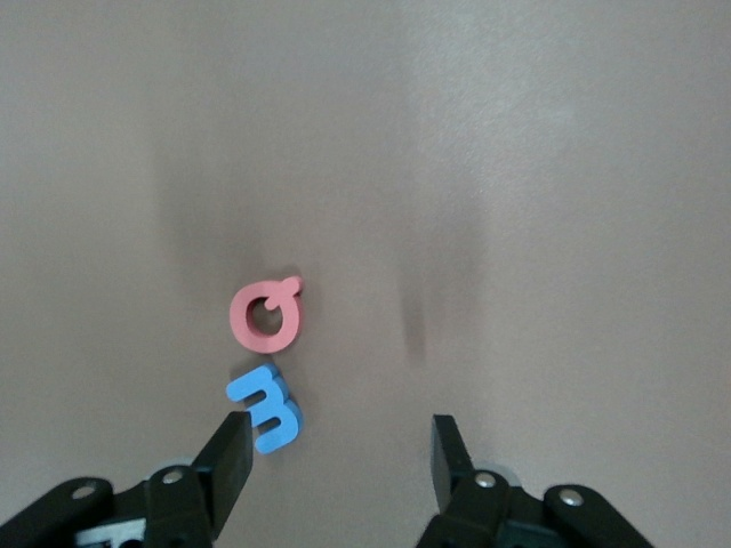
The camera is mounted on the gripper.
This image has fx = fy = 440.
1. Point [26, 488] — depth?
22.8 centimeters, roughly.
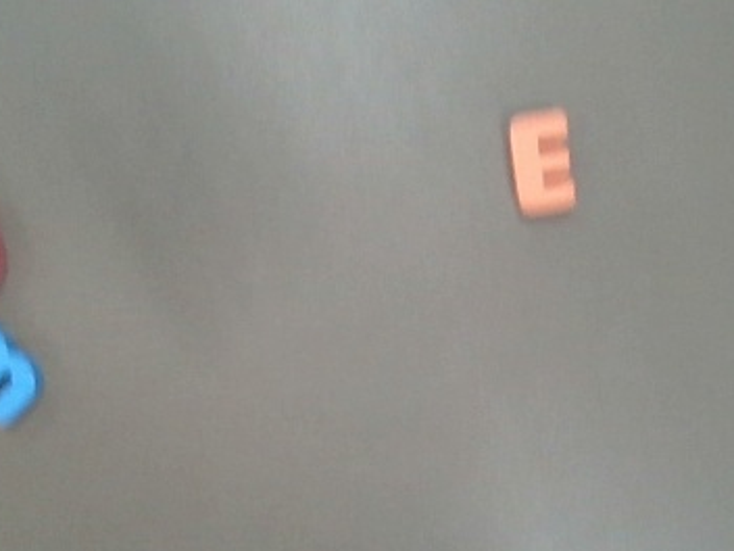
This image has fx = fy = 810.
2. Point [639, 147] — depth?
30.0 centimeters, roughly.
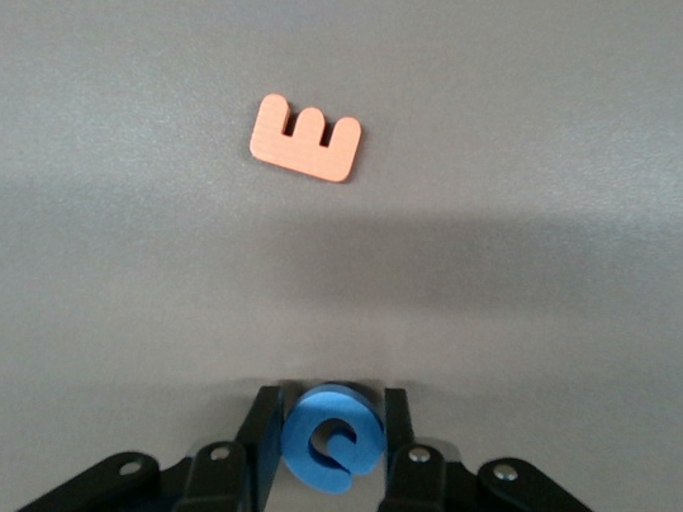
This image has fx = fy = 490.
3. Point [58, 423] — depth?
16.8 centimeters, roughly.
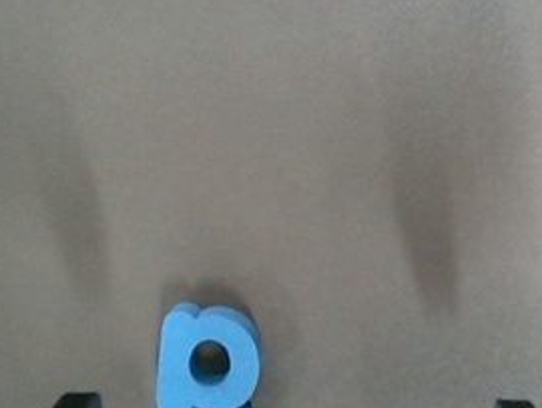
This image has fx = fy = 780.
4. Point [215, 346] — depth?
19.5 centimeters, roughly.
